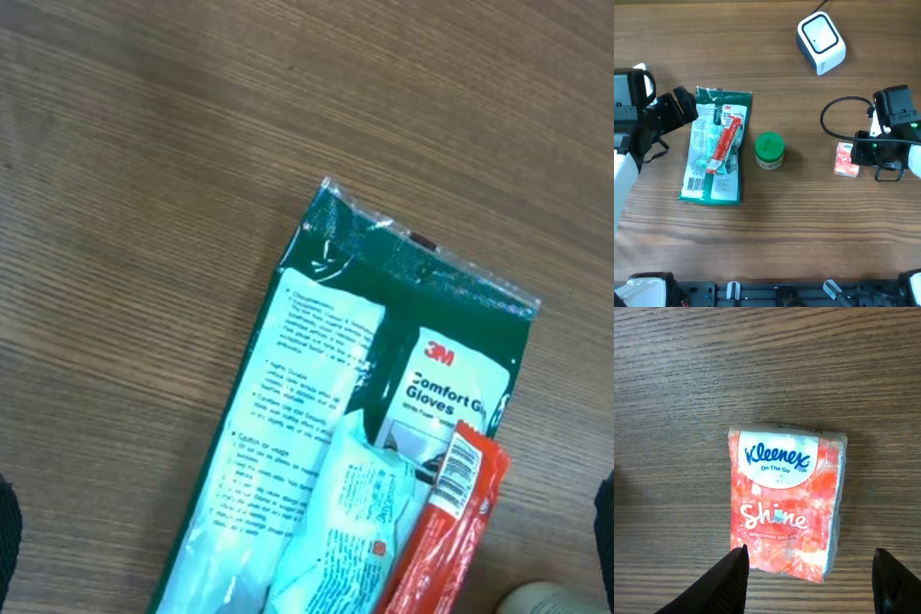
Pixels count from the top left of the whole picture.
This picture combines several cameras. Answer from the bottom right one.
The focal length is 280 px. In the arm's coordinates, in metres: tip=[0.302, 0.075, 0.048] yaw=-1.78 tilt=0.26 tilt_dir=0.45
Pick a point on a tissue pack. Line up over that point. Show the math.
Tissue pack: pixel (787, 502)
Spot straight below the gripper: (821, 518)
Offset right in the picture ≈ -0.016 m
Offset up in the picture ≈ 0.007 m
Picture right, in the arm's axes = (cos(yaw), sin(yaw)) = (cos(-1.78), sin(-1.78)) = (-0.208, -0.978)
Picture up, in the arm's axes = (-sin(yaw), cos(yaw)) = (0.978, -0.208)
Move = offset right · picture right + offset up · picture up = -0.016 · (-0.208, -0.978) + 0.007 · (0.978, -0.208) = (0.010, 0.014) m
New position = tip + move = (0.302, 0.075) + (0.010, 0.014) = (0.312, 0.089) m
Distance to move = √(0.010² + 0.014²) = 0.017 m
Lined up before the move (within 0.02 m)? 0.017 < 0.02, so yes
